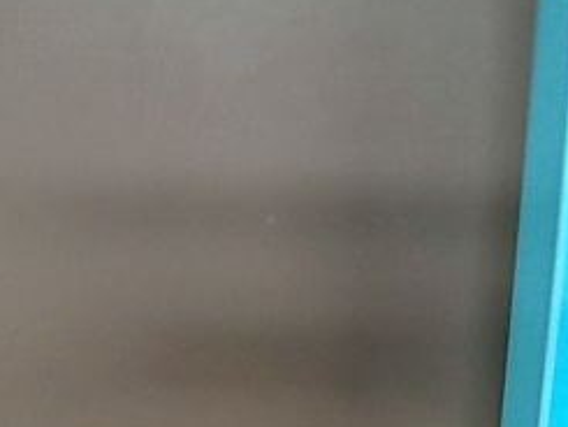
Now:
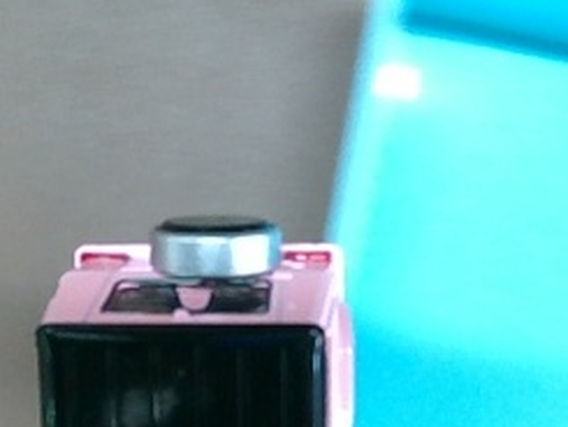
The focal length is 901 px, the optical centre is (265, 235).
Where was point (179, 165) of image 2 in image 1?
[434, 89]
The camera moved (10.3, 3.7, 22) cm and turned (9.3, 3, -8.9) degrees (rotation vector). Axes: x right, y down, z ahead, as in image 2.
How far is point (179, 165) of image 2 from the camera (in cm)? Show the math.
Same point in image 1: (434, 89)
Lens distortion: small
With the camera's turn undone = (434, 89) rotated by (-9.3, -3, 8.9) degrees = (393, 260)
Shift in x = 393 - 179 = 214 px
Pixels from centre = 393 - 265 = 128 px
Depth = (focal length · move right - pixels from centre · move ahead) / shift = (901 · 10.3 - 128 · 22) / 214 = (9280.3 - 2816) / 214 = 6464.3 / 214 = 30.2 cm
